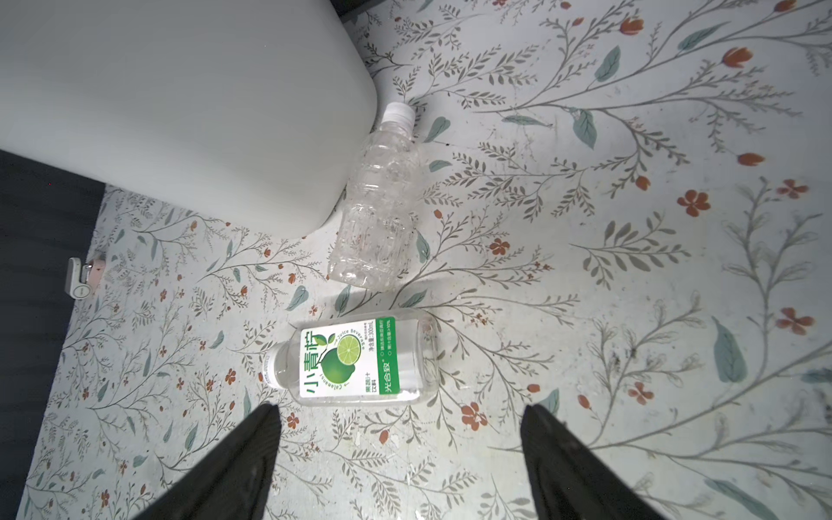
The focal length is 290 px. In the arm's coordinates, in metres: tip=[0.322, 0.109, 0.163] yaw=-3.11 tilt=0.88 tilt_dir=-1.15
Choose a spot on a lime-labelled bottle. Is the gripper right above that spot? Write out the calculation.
Lime-labelled bottle: pixel (356, 360)
Where the gripper would land: (481, 383)
Gap right in the image: about -0.088 m
Gap up in the image: about 0.017 m
Image right, in the arm's axes = (cos(yaw), sin(yaw)) = (cos(-3.11), sin(-3.11)) = (-1.000, -0.032)
Image up, in the arm's axes = (-sin(yaw), cos(yaw)) = (0.032, -1.000)
Move = gap right * image right + gap up * image up = -0.088 * (-1.000, -0.032) + 0.017 * (0.032, -1.000) = (0.089, -0.014) m
New position = tip + move = (0.322, 0.109) + (0.089, -0.014) = (0.411, 0.095) m
Length of the move = sqrt(0.089^2 + (-0.014)^2) = 0.090 m
Lined up (within 0.02 m)? 0.090 >= 0.02, so no
